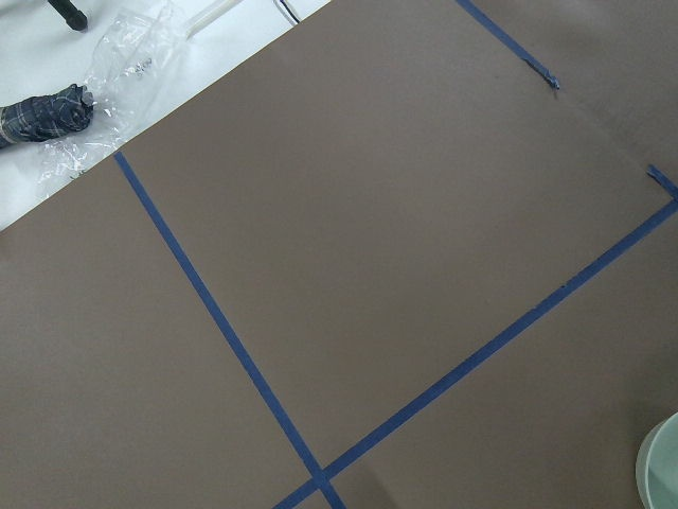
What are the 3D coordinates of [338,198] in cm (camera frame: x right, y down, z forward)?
(-0.1, -5.8, 48.6)

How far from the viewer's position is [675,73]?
1.549 feet

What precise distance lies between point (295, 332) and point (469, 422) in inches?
6.68

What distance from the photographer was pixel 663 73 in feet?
1.555

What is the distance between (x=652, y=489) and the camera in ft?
1.227

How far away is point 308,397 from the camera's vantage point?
43.5 cm

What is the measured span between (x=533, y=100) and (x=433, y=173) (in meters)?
0.124

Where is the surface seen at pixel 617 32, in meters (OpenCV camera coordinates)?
(0.280, -0.227, 0.494)

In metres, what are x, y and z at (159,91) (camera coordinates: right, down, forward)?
(-0.244, -0.225, 0.668)

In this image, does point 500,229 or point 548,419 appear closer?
point 548,419

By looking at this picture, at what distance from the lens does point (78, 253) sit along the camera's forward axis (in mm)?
511

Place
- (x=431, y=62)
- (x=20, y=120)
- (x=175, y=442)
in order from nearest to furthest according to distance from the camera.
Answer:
(x=175, y=442)
(x=431, y=62)
(x=20, y=120)

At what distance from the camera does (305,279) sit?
467mm

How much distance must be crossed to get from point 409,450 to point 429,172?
25.5 cm

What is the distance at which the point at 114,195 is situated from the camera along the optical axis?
525 mm

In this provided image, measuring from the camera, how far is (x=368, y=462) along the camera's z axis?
1.350 feet

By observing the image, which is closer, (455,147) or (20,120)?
(455,147)

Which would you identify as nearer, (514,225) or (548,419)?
(548,419)

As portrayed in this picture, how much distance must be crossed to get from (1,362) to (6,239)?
0.435 ft

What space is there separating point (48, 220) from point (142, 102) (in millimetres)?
221

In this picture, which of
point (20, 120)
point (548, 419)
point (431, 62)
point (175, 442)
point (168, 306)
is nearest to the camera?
point (548, 419)

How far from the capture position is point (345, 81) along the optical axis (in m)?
0.524

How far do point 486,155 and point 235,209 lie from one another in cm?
25.3
